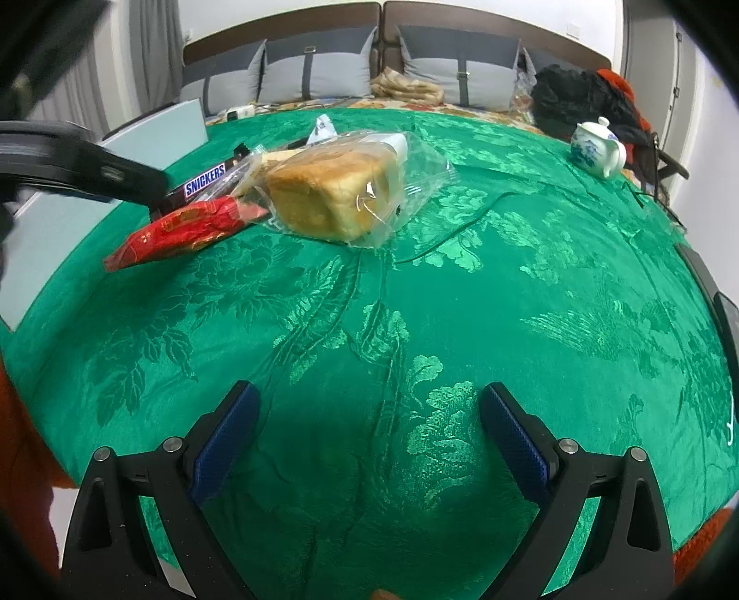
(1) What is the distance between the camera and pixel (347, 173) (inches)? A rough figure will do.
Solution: around 6 in
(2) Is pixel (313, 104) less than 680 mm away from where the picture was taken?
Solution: no
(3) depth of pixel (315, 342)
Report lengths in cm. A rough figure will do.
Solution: around 13 cm
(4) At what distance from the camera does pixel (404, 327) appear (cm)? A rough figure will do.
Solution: around 13 cm
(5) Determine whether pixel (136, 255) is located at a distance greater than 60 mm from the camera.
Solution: yes
